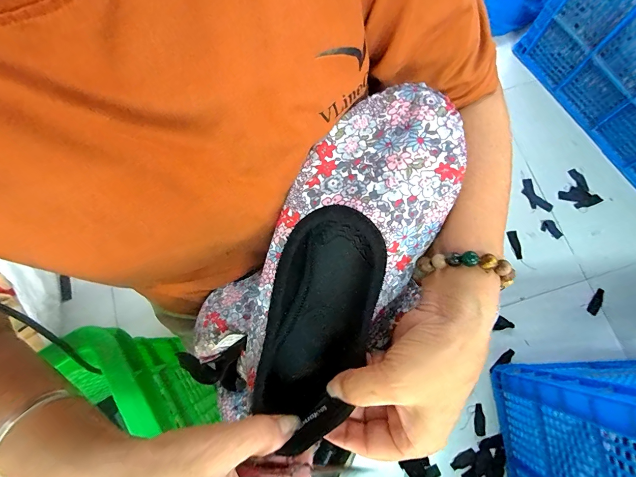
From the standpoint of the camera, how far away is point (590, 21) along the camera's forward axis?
2.716 ft

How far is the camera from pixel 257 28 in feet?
0.515

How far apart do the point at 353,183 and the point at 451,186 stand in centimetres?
6.2

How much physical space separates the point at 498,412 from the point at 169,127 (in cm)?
93.8

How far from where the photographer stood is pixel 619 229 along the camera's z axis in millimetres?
876

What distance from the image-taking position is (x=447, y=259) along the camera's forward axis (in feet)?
0.698

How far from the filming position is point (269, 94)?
178 millimetres

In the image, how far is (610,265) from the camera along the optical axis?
2.815 ft

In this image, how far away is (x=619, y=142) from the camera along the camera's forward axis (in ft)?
2.977

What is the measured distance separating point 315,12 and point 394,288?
0.169m

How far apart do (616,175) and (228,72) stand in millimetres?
1199

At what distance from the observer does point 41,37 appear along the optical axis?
130 mm

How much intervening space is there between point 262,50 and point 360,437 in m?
0.235

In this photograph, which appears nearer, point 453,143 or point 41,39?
point 41,39

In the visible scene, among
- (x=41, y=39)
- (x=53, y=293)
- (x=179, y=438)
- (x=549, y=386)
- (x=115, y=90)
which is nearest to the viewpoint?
(x=41, y=39)

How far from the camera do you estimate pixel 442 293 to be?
0.687ft

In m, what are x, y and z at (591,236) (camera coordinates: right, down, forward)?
(0.743, -0.005, 0.889)

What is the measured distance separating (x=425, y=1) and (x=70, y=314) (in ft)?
3.237

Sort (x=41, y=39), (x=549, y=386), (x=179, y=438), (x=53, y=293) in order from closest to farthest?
(x=41, y=39), (x=179, y=438), (x=549, y=386), (x=53, y=293)

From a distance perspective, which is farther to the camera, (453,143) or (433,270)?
(433,270)

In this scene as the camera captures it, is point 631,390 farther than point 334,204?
Yes

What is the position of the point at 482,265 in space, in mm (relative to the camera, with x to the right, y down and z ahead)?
(102, 17, 204)

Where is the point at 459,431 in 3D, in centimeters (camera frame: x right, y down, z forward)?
(33.4, 45.7, 77.5)
